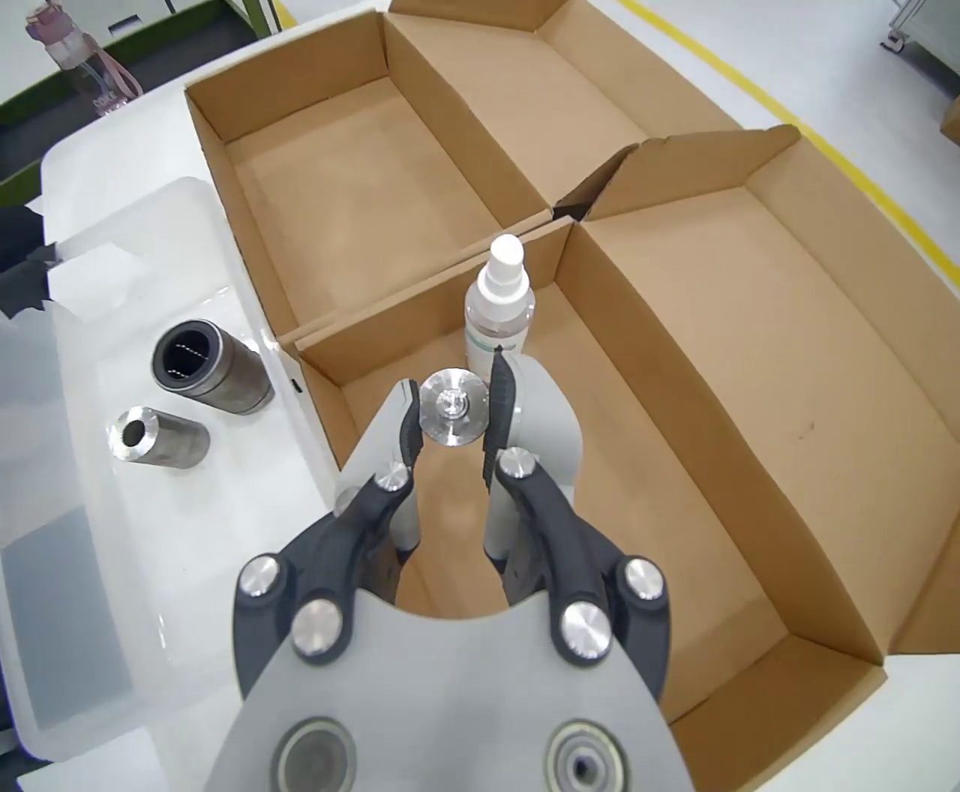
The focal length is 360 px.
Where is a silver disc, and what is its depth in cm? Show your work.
Pixel: (454, 403)
Edges: (454, 368), (454, 445)
Span in the image = 445 - 368 = 77 px
Physical span ~ 2.7 cm
Distance from the camera = focal length * physical span / span in the image = 360 * 2.7 / 77 = 12.6 cm
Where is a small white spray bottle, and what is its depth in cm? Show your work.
Pixel: (498, 306)
Edges: (465, 307), (534, 307)
Span in the image = 534 - 465 = 69 px
Physical span ~ 3.7 cm
Distance from the camera = focal length * physical span / span in the image = 360 * 3.7 / 69 = 19.3 cm
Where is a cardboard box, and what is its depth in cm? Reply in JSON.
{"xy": [765, 449], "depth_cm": 19.8}
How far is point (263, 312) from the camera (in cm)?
21.1
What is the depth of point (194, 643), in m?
0.23
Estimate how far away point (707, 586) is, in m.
0.23
